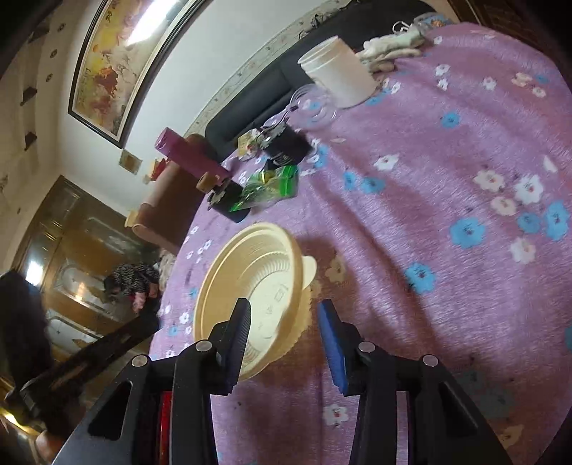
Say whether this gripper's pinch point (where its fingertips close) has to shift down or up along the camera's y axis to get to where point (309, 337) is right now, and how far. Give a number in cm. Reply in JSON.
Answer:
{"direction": "down", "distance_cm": 3.7}

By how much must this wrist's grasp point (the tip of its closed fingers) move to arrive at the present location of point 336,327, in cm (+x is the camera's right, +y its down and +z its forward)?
(2.3, -0.1, -3.8)

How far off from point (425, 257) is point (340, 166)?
0.439 ft

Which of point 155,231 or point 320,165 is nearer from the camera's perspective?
point 320,165

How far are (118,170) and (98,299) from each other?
69.29 inches

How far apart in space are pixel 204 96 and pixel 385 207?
1.83m

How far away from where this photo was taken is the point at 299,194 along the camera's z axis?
10.69 inches

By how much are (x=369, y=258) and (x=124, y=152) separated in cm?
273.9

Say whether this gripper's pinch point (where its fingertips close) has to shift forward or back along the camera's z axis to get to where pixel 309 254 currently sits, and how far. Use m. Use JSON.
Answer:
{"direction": "forward", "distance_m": 0.081}

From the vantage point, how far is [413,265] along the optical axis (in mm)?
131

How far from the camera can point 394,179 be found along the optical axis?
6.66 inches

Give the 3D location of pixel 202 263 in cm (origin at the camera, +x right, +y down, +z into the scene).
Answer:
(-15.0, 3.0, 39.5)

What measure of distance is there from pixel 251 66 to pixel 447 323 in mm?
1723

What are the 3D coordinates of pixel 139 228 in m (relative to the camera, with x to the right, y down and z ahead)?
(-0.922, -0.121, 1.207)

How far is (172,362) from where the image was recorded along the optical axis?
0.221 ft

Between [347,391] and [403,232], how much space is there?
124 millimetres

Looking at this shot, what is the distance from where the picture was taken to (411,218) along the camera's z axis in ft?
0.47

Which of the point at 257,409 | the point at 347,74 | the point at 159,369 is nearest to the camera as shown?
the point at 159,369

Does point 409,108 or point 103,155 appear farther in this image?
point 103,155

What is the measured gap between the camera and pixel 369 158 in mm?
204

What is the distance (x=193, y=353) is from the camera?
0.231ft

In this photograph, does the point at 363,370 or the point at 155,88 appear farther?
the point at 155,88

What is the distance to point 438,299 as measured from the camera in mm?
109

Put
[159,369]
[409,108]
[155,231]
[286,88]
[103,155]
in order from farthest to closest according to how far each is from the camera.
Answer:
[103,155]
[155,231]
[286,88]
[409,108]
[159,369]

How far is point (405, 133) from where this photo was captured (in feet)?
0.60

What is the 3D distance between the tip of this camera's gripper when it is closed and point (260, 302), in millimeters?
100

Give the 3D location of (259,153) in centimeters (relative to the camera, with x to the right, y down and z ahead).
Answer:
(-5.2, -20.9, 45.8)
